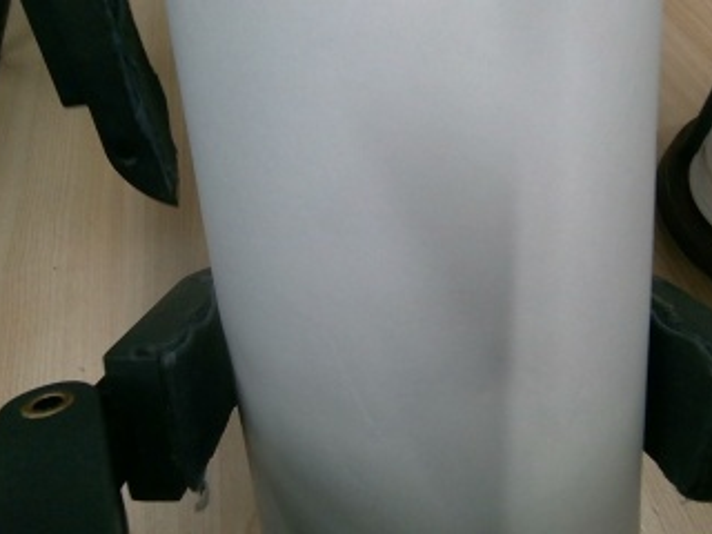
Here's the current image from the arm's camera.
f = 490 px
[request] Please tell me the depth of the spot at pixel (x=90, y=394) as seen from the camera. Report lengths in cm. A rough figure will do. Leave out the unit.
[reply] 6
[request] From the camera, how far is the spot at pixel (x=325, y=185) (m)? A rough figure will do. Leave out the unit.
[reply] 0.06
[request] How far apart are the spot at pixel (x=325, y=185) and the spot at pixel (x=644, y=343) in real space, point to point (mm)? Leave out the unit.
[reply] 50
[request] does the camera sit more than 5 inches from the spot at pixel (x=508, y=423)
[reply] no
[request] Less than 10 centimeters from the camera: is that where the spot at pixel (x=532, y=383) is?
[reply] yes
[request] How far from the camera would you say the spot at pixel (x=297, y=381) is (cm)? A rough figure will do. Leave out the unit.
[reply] 7
